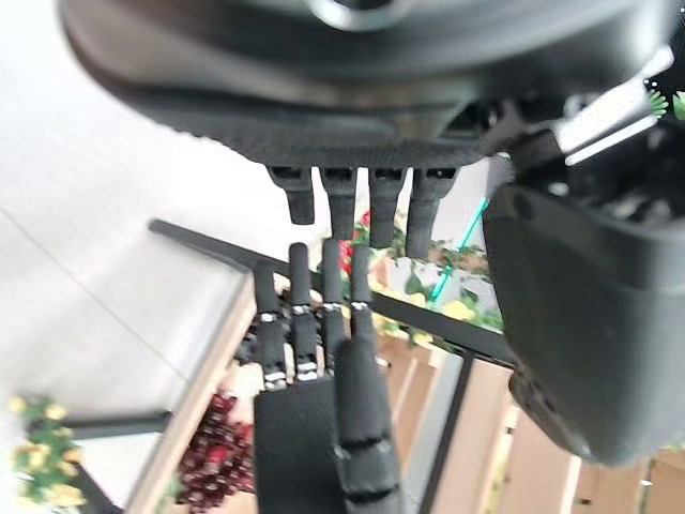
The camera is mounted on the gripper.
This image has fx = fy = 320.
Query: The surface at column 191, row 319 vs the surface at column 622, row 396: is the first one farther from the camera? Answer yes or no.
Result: Yes.
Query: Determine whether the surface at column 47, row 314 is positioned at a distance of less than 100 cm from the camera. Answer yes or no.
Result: Yes.
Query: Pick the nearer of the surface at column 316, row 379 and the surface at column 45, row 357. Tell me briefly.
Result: It's the surface at column 316, row 379.
